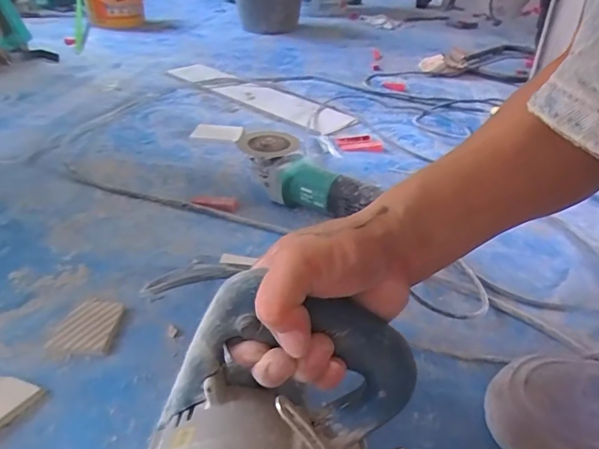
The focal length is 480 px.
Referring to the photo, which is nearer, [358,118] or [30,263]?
[30,263]

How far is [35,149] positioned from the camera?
875 mm

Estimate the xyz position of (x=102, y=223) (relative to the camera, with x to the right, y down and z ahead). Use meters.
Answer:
(-0.280, -0.001, 0.681)

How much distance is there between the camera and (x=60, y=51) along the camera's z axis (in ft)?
4.496

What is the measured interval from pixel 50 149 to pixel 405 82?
855mm

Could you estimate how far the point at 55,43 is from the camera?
141.7cm

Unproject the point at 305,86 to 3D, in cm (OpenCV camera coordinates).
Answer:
(1.6, -35.7, 122.1)

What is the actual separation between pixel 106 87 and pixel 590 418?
1.155m

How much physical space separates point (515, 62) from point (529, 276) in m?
0.950

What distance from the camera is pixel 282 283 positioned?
25.3 cm

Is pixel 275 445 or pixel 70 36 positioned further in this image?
pixel 70 36

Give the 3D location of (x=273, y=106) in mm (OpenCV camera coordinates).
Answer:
(-58, -266, 1070)

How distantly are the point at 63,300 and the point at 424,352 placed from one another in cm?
41.0

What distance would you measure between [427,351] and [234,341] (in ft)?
0.939

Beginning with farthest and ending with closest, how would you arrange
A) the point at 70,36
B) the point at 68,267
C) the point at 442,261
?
the point at 70,36, the point at 68,267, the point at 442,261

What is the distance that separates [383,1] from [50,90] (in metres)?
1.897

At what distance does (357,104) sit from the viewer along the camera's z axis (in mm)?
1104

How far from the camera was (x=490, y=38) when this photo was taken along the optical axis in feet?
5.530

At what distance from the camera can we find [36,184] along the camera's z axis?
2.537 feet

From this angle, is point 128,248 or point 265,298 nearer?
point 265,298

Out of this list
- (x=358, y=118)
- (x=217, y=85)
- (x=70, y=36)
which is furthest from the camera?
(x=70, y=36)

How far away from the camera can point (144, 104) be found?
1062 millimetres

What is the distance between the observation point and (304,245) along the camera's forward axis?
26.5cm
